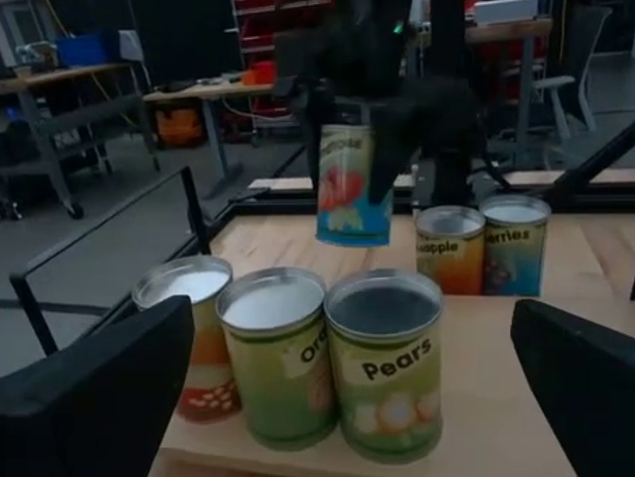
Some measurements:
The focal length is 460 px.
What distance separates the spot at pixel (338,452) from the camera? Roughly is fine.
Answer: 28 cm, roughly.
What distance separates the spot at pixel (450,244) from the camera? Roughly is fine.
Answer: 42 cm, roughly.
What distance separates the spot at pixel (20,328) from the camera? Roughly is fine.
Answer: 211 cm, roughly.
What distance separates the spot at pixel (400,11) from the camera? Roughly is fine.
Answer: 35 cm, roughly.
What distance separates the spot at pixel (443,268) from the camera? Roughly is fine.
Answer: 43 cm, roughly.
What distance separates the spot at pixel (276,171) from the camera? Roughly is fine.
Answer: 332 cm, roughly.
